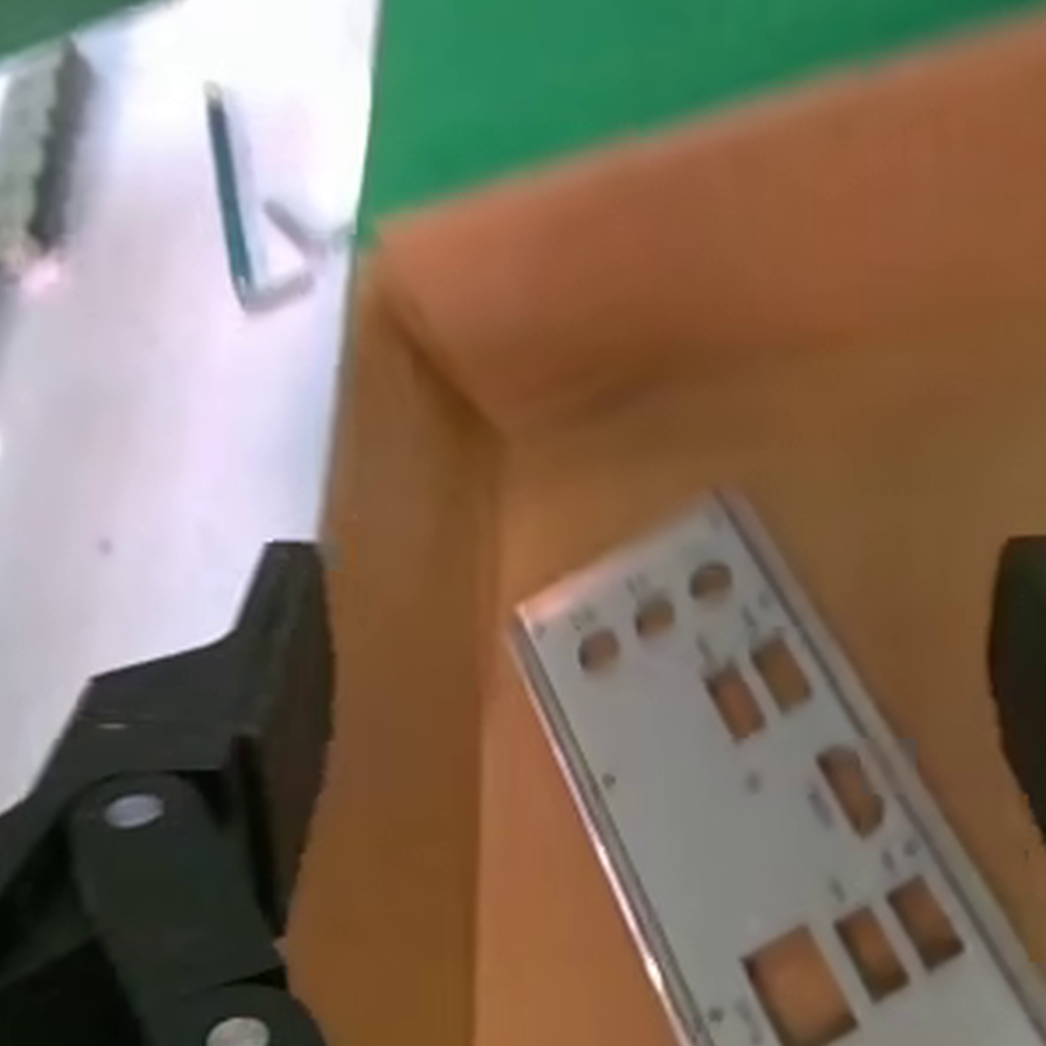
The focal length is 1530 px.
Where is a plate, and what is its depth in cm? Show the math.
Position in the image: (802, 869)
Endpoints: (665, 1004), (953, 839)
Span in the image = sqrt((953 - 665)^2 + (1004 - 839)^2) = 332 px
Actual span ≈ 4.8 cm
Distance = focal length * actual span / span in the image = 1530 * 4.8 / 332 = 22.1 cm
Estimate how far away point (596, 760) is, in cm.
24.3
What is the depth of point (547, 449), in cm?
28.3
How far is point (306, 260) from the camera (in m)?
0.53
